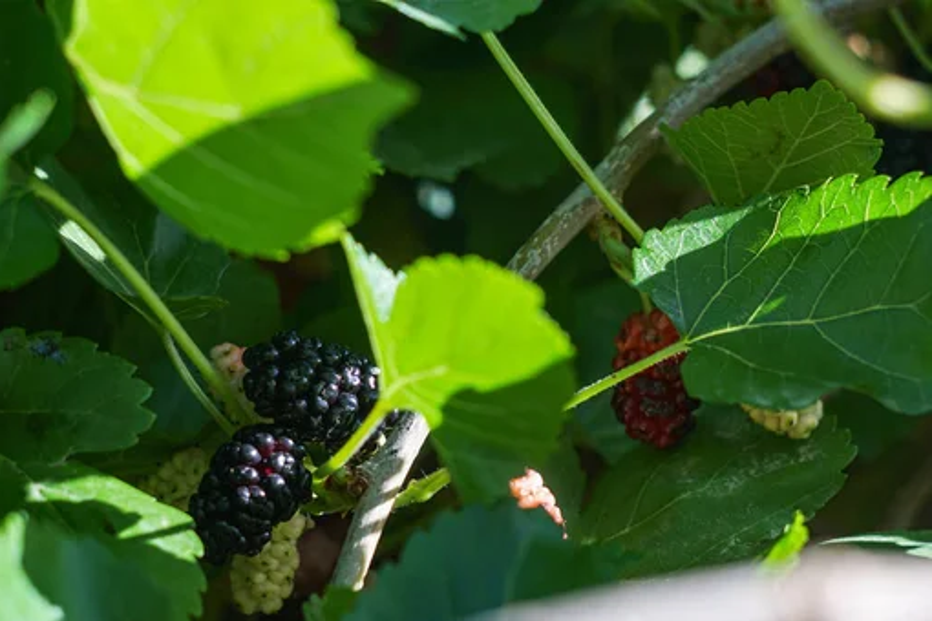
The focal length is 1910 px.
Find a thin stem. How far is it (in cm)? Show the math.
Position in the image: (143, 294)
Edges: (39, 179), (249, 417)
Apparent size = sqrt((249 - 39)^2 + (417 - 179)^2) = 317 px
Real size: about 4.9 cm
Distance from the camera = focal length * real size / apparent size = 1910 * 4.9 / 317 = 29.5 cm
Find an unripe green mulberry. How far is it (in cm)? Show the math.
Position in the image: (269, 570)
Edges: (243, 612), (304, 515)
Apparent size = sqrt((304 - 243)^2 + (612 - 515)^2) = 115 px
Real size: about 1.9 cm
Distance from the camera = focal length * real size / apparent size = 1910 * 1.9 / 115 = 31.6 cm
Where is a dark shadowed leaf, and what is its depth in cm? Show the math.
Position in the image: (713, 492)
Edges: (578, 532), (852, 452)
Apparent size = sqrt((852 - 578)^2 + (532 - 452)^2) = 285 px
Real size: about 5.1 cm
Distance from the camera = focal length * real size / apparent size = 1910 * 5.1 / 285 = 34.2 cm
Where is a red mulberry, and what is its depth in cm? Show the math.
Position in the image: (651, 386)
Edges: (640, 313), (662, 448)
Apparent size = sqrt((662 - 640)^2 + (448 - 313)^2) = 137 px
Real size: about 2.5 cm
Distance from the camera = focal length * real size / apparent size = 1910 * 2.5 / 137 = 34.9 cm
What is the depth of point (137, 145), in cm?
26.8
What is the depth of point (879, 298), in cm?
30.7
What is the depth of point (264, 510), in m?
0.298
